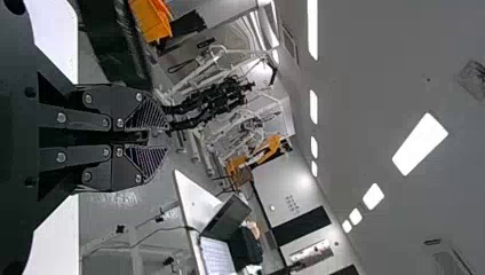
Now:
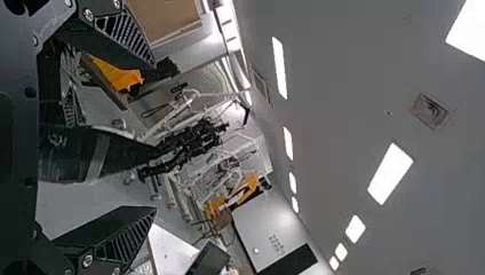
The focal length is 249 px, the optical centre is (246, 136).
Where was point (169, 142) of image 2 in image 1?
[196, 99]
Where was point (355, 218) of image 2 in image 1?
[374, 186]
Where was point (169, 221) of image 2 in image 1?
[193, 174]
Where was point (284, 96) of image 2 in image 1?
[314, 57]
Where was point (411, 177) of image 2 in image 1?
[442, 151]
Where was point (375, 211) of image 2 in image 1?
[397, 181]
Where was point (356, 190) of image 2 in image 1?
[379, 159]
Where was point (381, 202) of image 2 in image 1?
[405, 173]
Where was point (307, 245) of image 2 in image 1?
[322, 208]
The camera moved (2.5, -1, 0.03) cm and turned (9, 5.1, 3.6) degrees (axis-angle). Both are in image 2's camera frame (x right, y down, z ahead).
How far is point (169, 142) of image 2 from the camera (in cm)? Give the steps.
In image 1: (196, 99)
Lens distortion: small
With the camera's turn undone = (196, 99) rotated by (-9, -5.1, -3.6) degrees = (172, 142)
Disparity in x = 172 − 169 = 3 px, too small to triangulate
Depth ≈ 316.2 cm
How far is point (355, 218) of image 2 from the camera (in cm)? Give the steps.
In image 1: (374, 186)
Lens distortion: small
With the camera's turn undone = (374, 186) rotated by (-9, -5.1, -3.6) degrees = (356, 218)
Disparity in x = 356 − 355 = 1 px, too small to triangulate
Depth ≈ 462.1 cm
